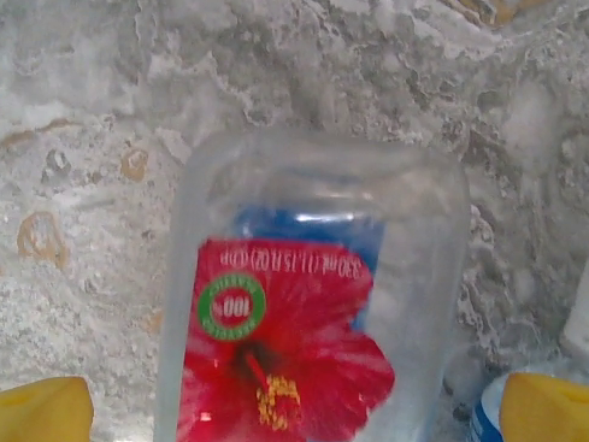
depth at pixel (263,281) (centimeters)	8.6
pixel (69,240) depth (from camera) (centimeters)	13.1
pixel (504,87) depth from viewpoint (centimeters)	13.1
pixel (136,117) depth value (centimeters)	12.7
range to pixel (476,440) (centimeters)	12.1
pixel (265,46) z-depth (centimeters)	12.6
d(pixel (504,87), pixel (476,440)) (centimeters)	9.5
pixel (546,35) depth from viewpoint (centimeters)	13.0
